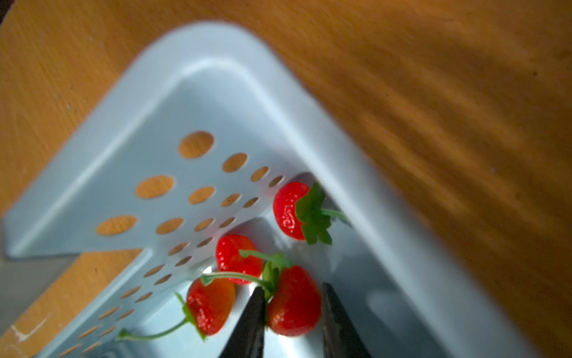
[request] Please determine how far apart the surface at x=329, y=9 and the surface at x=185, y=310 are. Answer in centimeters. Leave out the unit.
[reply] 16.3
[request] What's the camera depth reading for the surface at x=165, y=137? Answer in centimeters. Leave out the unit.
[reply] 4.2
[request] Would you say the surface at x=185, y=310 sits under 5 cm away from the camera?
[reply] no
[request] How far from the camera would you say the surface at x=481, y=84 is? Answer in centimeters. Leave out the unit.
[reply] 8.9
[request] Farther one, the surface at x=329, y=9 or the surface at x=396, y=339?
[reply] surface at x=329, y=9
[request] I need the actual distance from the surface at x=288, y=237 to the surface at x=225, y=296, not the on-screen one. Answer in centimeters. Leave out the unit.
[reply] 4.1
